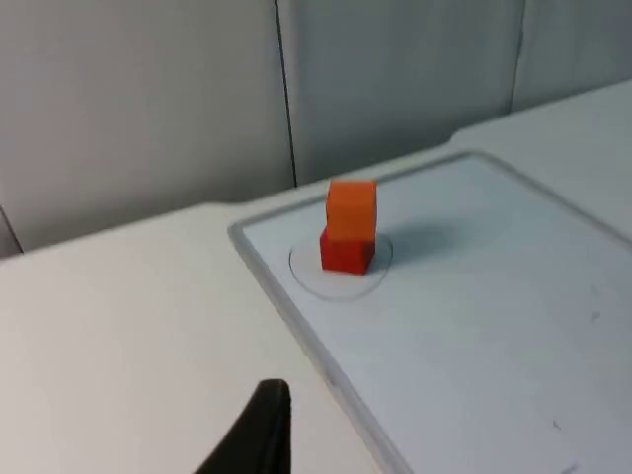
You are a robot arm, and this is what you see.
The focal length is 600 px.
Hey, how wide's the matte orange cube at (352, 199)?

51 mm

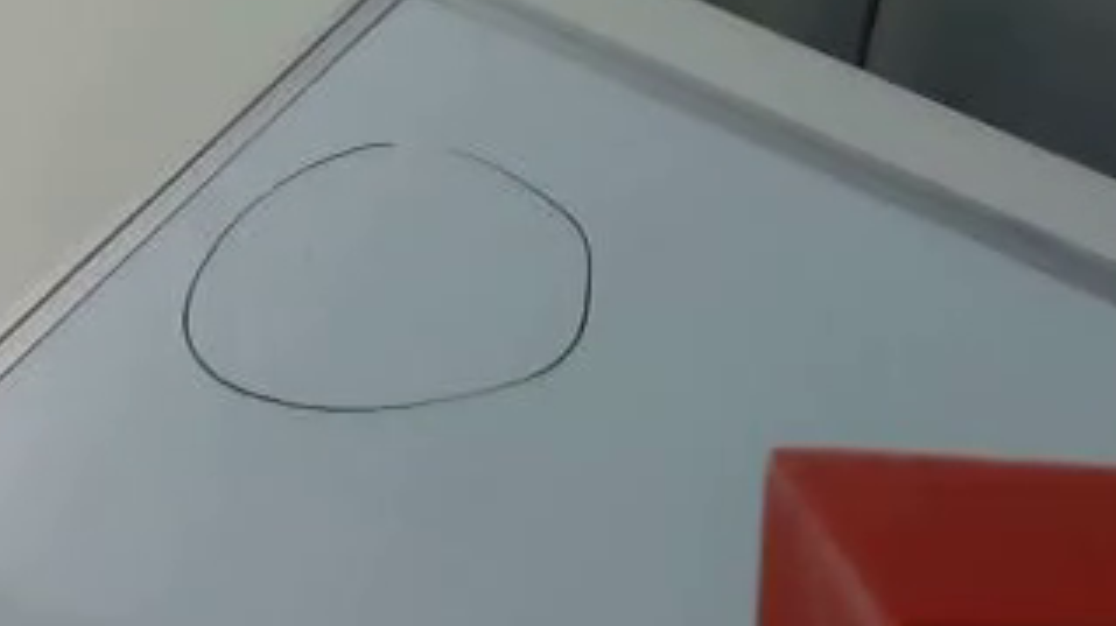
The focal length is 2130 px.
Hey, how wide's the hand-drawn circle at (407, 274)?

132 mm

